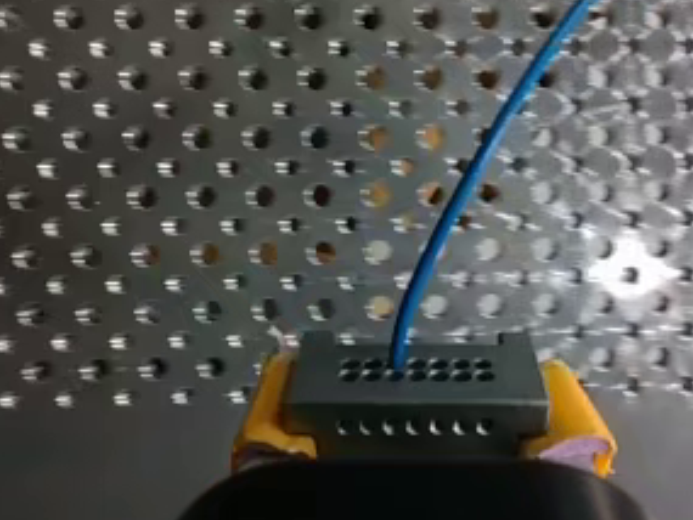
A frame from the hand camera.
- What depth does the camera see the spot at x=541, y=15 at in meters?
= 0.253
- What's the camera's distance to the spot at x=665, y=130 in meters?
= 0.252
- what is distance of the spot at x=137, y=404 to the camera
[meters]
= 0.265
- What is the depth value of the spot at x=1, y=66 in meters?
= 0.259
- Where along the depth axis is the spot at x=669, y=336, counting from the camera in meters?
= 0.256
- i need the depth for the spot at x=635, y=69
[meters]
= 0.251
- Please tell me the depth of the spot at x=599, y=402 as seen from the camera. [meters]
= 0.259
